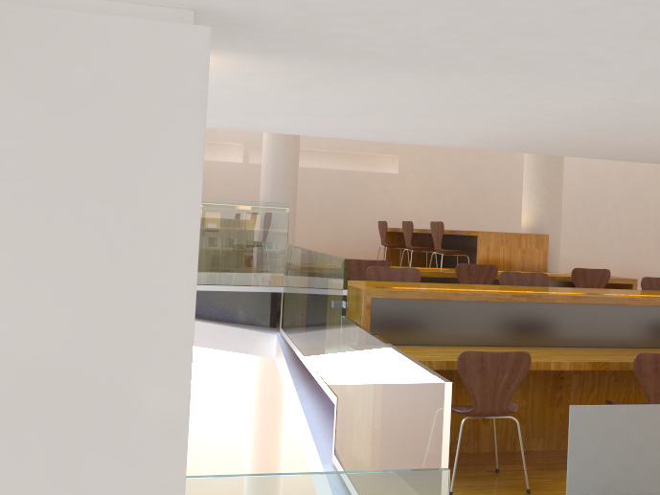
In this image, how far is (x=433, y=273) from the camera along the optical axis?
7411 mm

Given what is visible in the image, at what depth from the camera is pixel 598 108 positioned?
1879 mm

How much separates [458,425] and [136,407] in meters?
3.95

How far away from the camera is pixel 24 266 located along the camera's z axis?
1.13 meters

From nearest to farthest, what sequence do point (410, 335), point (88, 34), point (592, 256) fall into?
point (88, 34) < point (410, 335) < point (592, 256)

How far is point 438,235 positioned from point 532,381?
3951 millimetres

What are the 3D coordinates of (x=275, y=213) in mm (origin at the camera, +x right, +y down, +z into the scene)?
(-500, -310, 7833)

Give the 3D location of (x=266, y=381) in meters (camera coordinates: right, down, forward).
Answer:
(-0.71, 1.50, 9.68)

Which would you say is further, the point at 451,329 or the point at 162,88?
the point at 451,329

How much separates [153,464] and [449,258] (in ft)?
32.9

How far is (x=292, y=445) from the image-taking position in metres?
11.7

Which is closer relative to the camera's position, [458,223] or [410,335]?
[410,335]

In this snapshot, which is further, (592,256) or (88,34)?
(592,256)

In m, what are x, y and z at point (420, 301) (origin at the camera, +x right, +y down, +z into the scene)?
(0.52, 0.31, 4.88)

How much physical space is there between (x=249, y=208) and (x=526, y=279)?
2.82 m

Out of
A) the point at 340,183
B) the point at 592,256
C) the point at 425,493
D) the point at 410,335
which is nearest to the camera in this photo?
the point at 425,493

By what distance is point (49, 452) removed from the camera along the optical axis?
3.76 feet

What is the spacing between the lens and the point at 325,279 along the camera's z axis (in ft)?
17.8

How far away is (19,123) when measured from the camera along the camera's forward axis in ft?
3.68

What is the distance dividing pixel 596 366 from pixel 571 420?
1.68 metres

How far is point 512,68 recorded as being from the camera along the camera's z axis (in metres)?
1.48

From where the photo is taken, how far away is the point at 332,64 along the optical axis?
60.8 inches

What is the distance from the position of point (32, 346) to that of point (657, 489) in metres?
2.60
